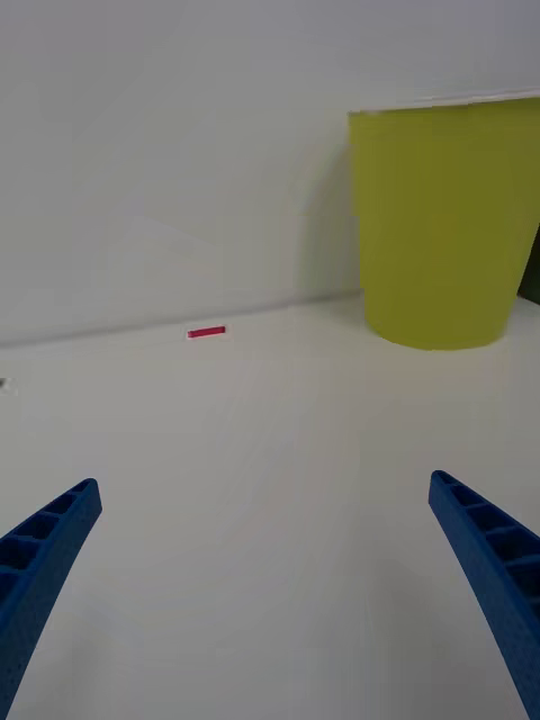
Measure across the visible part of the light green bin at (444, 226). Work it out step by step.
Real span: about 22.8 cm
Opposite edges: (443, 105), (457, 349)
Span in the image = sqrt((457 - 443)^2 + (349 - 105)^2) = 244 px
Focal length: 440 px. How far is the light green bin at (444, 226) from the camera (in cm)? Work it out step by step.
Distance from the camera = focal length * real span / span in the image = 440 * 22.8 / 244 = 41.1 cm
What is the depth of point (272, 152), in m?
0.492
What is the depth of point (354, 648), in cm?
21.6
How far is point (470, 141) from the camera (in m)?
0.342
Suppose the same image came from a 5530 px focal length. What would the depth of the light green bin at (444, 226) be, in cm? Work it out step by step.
Distance from the camera = focal length * real span / span in the image = 5530 * 22.8 / 244 = 516.7 cm
